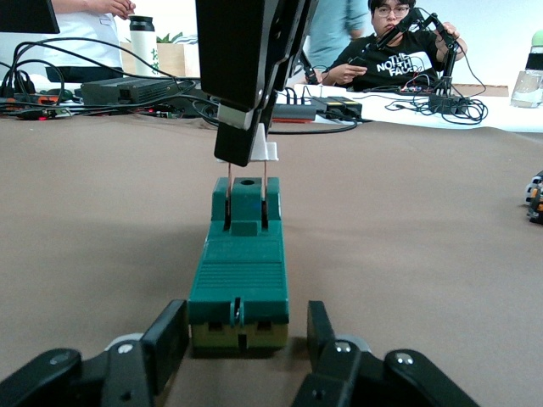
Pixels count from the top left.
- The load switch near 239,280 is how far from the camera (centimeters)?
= 15.0
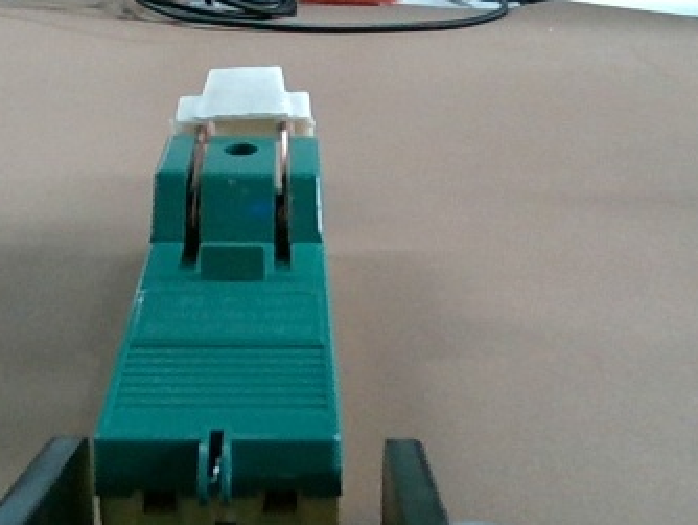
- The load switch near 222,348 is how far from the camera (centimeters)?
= 16.3
